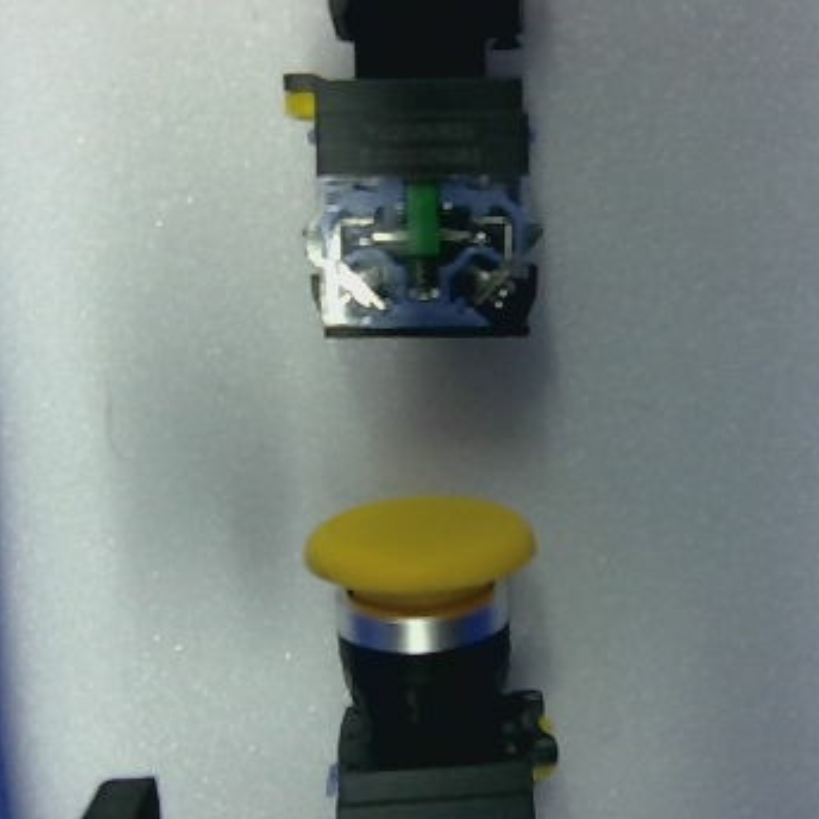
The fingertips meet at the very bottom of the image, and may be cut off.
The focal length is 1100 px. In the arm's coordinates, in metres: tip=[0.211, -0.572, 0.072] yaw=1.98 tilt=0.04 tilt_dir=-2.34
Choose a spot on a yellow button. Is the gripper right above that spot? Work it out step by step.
Yellow button: pixel (429, 553)
Spot straight below the gripper: (501, 738)
Error right in the image: about -0.011 m
Error up in the image: about 0.032 m
Image right, in the arm's axes = (cos(yaw), sin(yaw)) = (cos(1.98), sin(1.98)) = (-0.398, 0.917)
Image up, in the arm's axes = (-sin(yaw), cos(yaw)) = (-0.917, -0.398)
Move = error right * image right + error up * image up = -0.011 * (-0.398, 0.917) + 0.032 * (-0.917, -0.398) = (-0.025, -0.023) m
Goal = tip + move = (0.211, -0.572) + (-0.025, -0.023) = (0.186, -0.595) m
Length of the move = sqrt((-0.025)^2 + (-0.023)^2) = 0.034 m
Lined up (within 0.02 m)? 0.034 >= 0.02, so no
